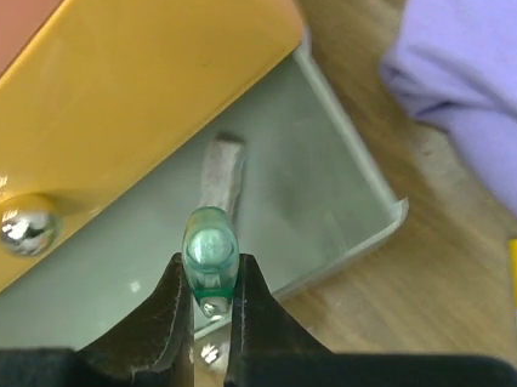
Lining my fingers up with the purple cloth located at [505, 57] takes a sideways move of 11 cm right.
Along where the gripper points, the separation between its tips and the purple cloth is 8 cm.
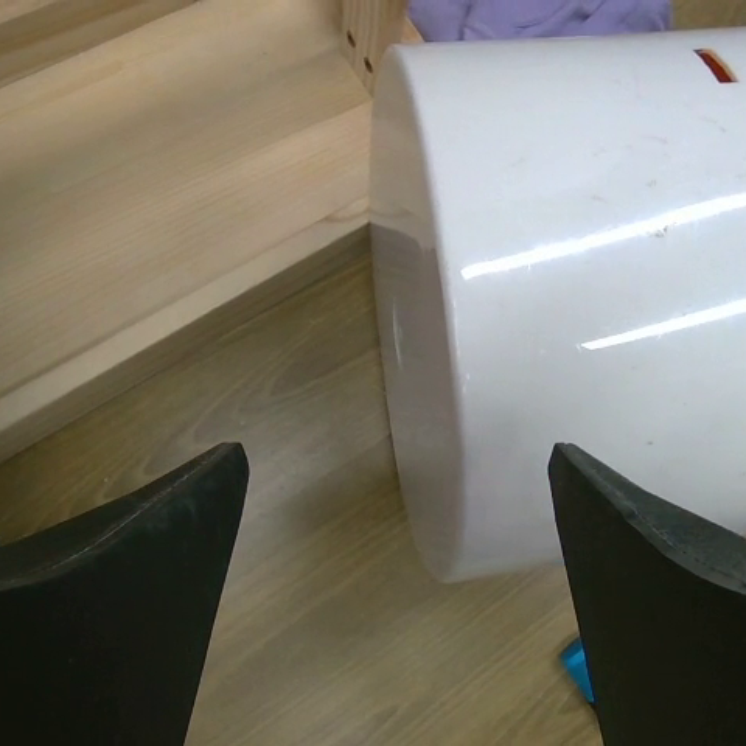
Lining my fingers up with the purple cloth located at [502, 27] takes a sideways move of 6 cm right.
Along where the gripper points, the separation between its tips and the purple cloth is 39 cm.
